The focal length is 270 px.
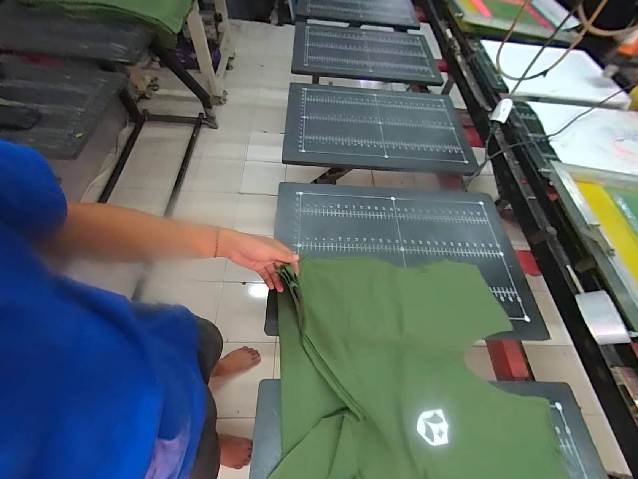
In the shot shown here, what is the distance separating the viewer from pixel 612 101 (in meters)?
1.009

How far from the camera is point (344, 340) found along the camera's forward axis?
52.3cm

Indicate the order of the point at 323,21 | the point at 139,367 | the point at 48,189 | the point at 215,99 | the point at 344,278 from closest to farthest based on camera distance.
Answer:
the point at 48,189 → the point at 139,367 → the point at 344,278 → the point at 323,21 → the point at 215,99

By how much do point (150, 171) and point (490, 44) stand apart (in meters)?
1.945

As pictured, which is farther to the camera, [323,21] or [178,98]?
[178,98]

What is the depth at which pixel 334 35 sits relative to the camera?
1149mm

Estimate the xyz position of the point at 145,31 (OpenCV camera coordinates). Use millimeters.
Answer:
(-644, -773, 1006)

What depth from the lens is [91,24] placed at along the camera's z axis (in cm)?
96.7

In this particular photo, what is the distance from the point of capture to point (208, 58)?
5.578ft

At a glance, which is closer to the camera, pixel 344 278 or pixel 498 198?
pixel 344 278

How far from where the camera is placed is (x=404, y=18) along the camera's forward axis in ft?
3.981

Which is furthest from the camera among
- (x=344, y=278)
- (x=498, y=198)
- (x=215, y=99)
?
(x=215, y=99)

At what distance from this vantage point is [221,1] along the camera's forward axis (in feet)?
5.796

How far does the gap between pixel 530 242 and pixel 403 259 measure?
0.337 metres

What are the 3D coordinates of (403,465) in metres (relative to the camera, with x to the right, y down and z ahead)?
(0.132, 0.355, 0.426)

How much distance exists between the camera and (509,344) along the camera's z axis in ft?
2.000

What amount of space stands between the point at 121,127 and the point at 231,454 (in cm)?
189.8

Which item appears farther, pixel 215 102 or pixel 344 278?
pixel 215 102

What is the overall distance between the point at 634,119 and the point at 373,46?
3.171ft

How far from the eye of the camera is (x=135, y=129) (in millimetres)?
1811

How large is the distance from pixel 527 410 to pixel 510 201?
1302mm

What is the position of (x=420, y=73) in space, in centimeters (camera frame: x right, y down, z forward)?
(39.0, -63.3, 103.7)

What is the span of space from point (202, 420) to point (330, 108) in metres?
0.894
